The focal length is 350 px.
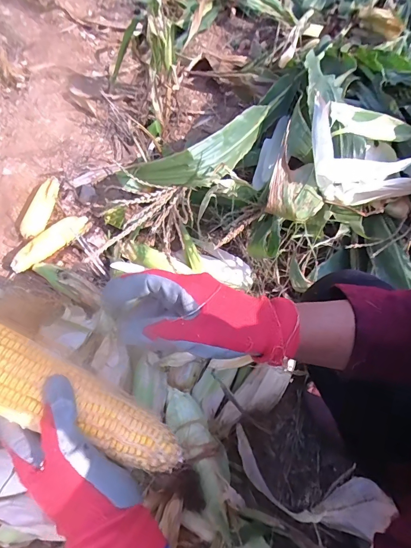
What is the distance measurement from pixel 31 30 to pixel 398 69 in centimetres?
161.3

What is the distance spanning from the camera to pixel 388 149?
33.24 inches

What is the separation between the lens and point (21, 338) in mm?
293

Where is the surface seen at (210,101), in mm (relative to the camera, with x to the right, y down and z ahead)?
(18, -669, 1356)

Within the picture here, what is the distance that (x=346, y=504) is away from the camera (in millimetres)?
609

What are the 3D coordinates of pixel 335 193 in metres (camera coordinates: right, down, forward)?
(0.269, -0.167, 0.726)

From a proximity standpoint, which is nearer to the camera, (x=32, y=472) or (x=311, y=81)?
(x=32, y=472)

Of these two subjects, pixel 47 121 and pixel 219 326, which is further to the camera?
pixel 47 121

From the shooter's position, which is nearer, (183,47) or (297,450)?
(297,450)

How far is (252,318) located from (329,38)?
4.557 ft

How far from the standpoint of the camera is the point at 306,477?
26.54 inches

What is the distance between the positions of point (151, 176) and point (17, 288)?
1.362ft

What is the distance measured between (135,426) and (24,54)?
5.814 ft

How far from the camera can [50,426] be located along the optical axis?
0.251 metres

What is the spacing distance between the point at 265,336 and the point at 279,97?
94.4 cm

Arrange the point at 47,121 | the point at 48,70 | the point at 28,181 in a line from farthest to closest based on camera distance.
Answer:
1. the point at 48,70
2. the point at 47,121
3. the point at 28,181

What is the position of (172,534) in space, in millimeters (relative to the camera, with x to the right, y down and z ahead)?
(-48, 373, 501)

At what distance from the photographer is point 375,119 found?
82.6cm

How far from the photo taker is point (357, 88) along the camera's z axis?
3.558 ft

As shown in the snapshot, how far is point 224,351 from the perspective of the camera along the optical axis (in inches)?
10.85

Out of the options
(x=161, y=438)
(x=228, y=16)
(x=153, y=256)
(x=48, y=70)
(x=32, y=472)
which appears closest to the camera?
(x=32, y=472)

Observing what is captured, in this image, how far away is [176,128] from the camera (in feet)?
4.238

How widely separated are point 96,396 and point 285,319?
16.8 cm
